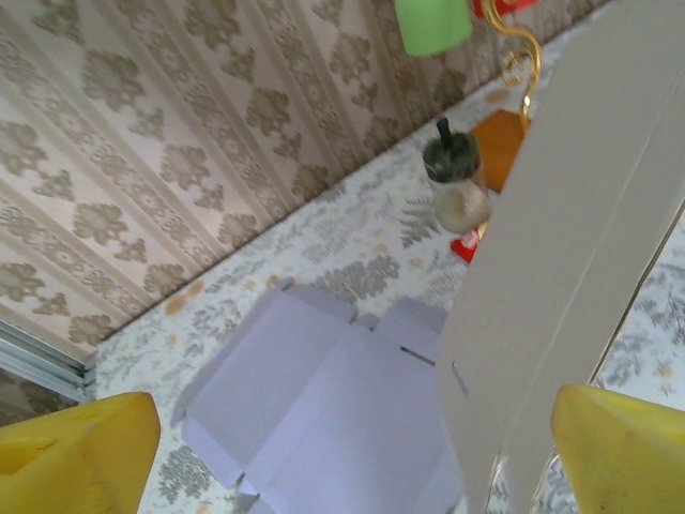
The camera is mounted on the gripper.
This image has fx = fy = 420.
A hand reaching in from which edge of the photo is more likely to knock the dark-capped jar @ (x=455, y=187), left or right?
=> right
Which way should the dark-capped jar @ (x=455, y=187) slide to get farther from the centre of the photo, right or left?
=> right
